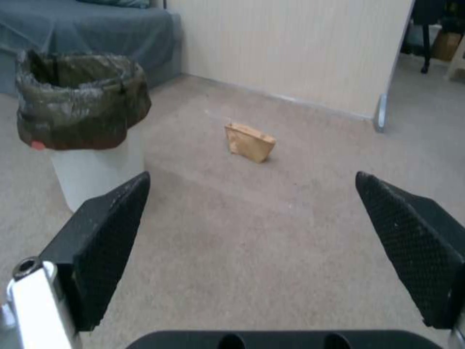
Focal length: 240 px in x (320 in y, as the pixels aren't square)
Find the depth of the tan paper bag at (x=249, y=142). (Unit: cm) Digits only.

87

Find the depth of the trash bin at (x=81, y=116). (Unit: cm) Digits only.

47

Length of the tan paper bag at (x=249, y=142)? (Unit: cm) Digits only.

19

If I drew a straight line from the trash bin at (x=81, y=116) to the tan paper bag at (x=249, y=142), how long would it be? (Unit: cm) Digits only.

54

